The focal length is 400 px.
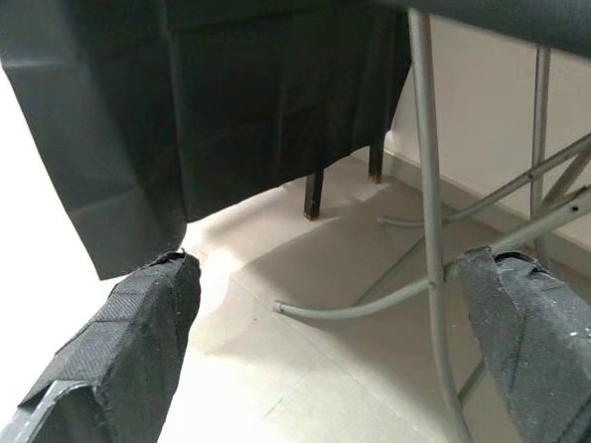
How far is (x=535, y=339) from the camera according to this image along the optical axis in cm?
7.0

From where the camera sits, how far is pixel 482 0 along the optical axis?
147 millimetres

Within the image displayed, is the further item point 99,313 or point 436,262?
point 436,262

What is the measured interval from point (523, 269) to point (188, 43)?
54.4cm

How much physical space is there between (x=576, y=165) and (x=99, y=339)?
0.769 metres

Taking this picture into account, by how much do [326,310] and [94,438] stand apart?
754 mm

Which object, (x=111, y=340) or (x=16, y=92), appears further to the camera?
(x=16, y=92)

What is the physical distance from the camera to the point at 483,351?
0.293 feet

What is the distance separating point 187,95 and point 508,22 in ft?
1.634

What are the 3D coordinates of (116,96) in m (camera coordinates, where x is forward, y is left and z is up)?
(0.487, 0.218, 0.152)

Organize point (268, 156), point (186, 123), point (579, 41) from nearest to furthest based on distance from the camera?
point (579, 41), point (186, 123), point (268, 156)

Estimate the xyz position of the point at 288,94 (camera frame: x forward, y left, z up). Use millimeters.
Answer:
(738, 12, 233)

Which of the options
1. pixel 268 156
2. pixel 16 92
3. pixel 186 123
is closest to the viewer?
pixel 16 92

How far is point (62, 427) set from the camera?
0.055 meters

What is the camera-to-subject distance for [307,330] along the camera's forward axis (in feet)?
2.660

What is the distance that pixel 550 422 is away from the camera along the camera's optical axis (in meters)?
0.068

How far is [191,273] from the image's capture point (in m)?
0.097

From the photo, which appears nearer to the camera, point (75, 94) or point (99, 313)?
point (99, 313)

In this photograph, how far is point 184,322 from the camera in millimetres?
91

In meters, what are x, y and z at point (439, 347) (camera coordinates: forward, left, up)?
(0.538, -0.194, -0.169)

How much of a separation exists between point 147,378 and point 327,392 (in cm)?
71.4

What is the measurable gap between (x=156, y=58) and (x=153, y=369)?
1.675 feet

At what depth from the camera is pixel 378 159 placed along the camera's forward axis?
1.144 metres
